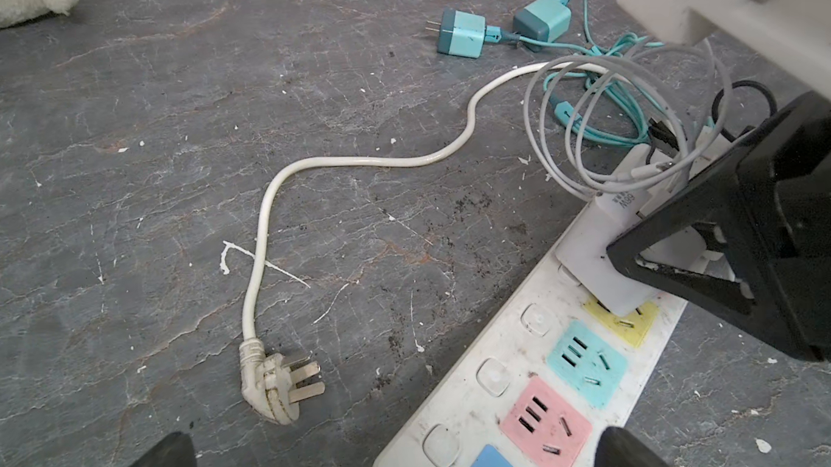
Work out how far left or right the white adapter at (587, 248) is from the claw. right 4.1 inches
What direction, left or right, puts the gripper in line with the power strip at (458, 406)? right
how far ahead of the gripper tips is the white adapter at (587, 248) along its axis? approx. 5.0 inches
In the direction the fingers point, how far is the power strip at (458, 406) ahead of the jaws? approx. 3.1 inches
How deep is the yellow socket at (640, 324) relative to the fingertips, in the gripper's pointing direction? approx. 4.7 inches
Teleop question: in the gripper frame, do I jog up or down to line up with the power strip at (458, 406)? down
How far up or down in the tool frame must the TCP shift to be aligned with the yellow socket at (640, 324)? down 2.5 inches
